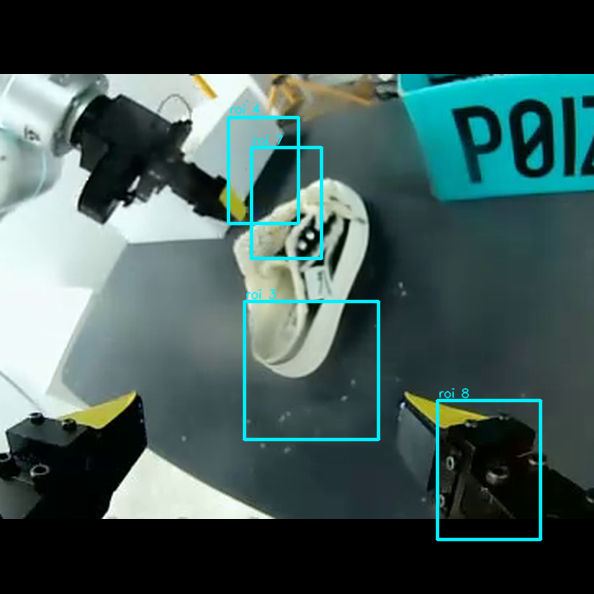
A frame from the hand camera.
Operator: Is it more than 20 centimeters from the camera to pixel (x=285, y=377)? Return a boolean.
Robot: True
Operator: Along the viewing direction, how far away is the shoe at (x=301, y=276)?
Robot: 35.1 centimeters.
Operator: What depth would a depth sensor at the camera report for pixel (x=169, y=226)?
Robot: 63.5 centimeters.
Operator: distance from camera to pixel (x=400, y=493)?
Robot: 25.7 centimeters.
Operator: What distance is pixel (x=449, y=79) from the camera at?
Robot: 46.7 centimeters.
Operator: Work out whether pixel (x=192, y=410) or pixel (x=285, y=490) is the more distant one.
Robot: Pixel (x=192, y=410).
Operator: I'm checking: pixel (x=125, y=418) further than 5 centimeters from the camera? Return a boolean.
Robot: True
